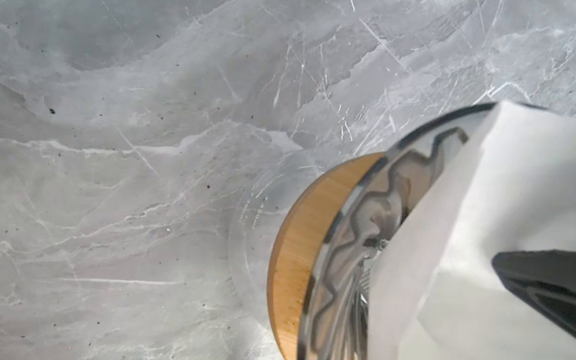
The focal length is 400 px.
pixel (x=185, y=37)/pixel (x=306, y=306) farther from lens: pixel (x=185, y=37)
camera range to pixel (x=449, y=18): 302 millimetres
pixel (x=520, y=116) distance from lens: 97 millimetres
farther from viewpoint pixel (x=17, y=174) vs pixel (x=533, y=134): pixel (x=17, y=174)
